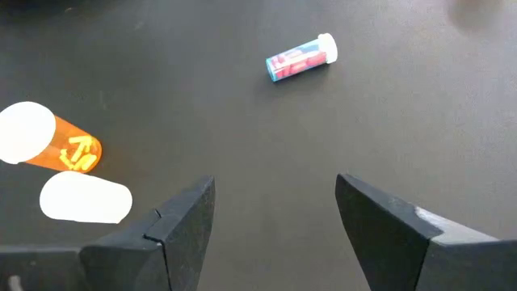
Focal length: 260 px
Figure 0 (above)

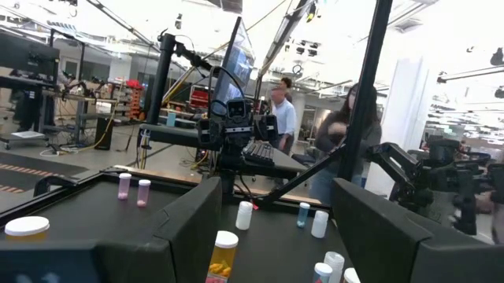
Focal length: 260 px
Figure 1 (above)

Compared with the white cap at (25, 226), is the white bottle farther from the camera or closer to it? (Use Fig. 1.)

farther

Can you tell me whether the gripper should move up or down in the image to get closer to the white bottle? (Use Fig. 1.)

down

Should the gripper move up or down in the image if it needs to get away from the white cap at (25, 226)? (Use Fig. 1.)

up

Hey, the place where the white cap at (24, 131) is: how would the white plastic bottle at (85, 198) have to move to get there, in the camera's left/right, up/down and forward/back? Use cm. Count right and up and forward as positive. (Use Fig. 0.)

-5.0, 4.7, 0.9

